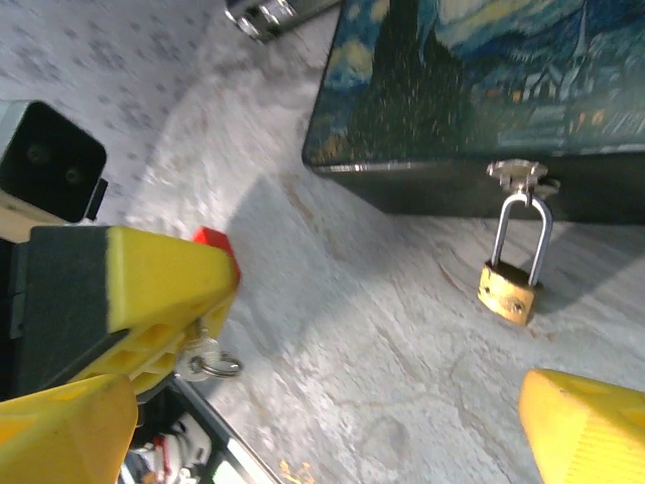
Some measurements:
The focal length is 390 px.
Prompt: Does the distance from the fingertips to the key at pixel (207, 355), in a straight line, come to at most 3.3 cm? True or false?
Response: false

Prompt: To reach where the key at pixel (207, 355) sits, must the padlock at pixel (506, 290) move closer to the camera or farther from the camera?
Response: closer

Prompt: Horizontally, relative to the padlock at pixel (506, 290), is the key at pixel (207, 355) left or right in the picture?
Response: left

